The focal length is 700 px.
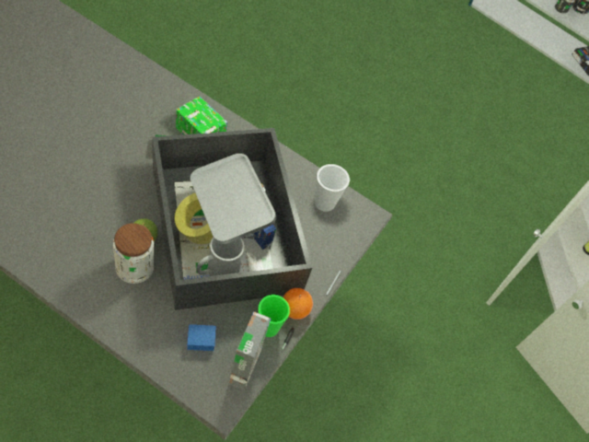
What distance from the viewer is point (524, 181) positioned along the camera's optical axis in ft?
9.015

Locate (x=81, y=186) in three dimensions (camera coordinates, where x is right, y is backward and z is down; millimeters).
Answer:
(-518, -1703, -84)

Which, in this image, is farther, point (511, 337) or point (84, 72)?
point (511, 337)

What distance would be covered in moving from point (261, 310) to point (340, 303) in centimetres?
82.2

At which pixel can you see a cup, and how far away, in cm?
[332,181], 176.8 cm

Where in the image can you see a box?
(199,118)

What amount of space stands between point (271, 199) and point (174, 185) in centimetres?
24.6

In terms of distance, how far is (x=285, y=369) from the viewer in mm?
2171

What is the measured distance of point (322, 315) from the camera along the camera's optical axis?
229.2 cm

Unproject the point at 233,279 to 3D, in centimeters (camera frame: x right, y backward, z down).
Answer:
(-13.1, -150.4, 12.5)

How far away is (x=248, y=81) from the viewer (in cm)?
280.1

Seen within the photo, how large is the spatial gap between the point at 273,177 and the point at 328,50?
137.5 centimetres

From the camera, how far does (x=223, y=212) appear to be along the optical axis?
1.595 m

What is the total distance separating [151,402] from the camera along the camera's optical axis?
204.9 centimetres

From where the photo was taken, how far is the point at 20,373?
80.11 inches

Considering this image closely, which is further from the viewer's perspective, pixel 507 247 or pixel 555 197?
pixel 555 197

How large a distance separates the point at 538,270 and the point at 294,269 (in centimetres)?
133.2

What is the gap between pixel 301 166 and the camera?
1.845 meters

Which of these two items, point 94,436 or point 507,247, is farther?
point 507,247
